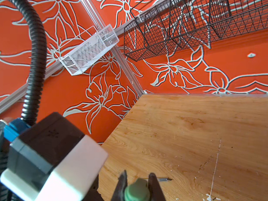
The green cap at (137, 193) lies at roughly 8 cm from the camera.
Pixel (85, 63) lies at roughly 65 cm from the camera.
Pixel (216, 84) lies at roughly 60 cm from the camera.
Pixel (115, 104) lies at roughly 90 cm from the camera.
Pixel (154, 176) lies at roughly 8 cm from the camera.
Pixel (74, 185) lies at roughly 9 cm from the camera.
